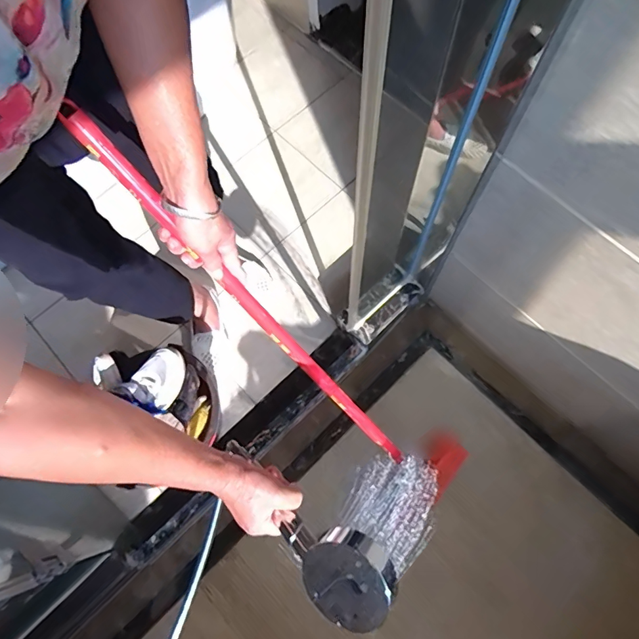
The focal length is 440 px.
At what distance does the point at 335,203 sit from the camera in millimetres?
1257

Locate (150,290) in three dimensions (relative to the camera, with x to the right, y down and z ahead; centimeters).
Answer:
(-32.3, -5.5, 84.6)

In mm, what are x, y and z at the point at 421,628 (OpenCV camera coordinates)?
(216, 650, 909)

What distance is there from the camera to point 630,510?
0.988m

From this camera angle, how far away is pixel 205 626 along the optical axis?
94.6 cm

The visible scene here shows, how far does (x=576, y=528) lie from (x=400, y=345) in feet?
1.882

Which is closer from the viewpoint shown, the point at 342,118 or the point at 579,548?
the point at 579,548

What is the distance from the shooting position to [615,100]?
47.0 centimetres

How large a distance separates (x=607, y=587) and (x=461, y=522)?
1.046 feet

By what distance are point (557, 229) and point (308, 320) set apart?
66.8cm

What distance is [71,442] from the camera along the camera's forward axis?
357 mm

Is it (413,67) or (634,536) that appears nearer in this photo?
(413,67)

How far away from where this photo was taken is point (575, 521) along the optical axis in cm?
97.1

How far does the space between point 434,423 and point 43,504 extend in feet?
3.103

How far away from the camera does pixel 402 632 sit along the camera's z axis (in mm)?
904

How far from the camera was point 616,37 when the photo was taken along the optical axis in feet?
1.415

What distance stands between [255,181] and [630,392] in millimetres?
1079

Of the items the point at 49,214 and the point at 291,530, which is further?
the point at 49,214

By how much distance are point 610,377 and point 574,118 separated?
1.681ft

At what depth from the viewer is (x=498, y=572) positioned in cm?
93.8

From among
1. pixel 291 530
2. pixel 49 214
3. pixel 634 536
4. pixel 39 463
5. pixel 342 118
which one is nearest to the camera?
pixel 39 463

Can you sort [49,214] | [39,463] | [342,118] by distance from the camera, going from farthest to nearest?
1. [342,118]
2. [49,214]
3. [39,463]

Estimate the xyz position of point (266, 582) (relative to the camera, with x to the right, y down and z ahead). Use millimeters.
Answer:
(-116, 581, 966)
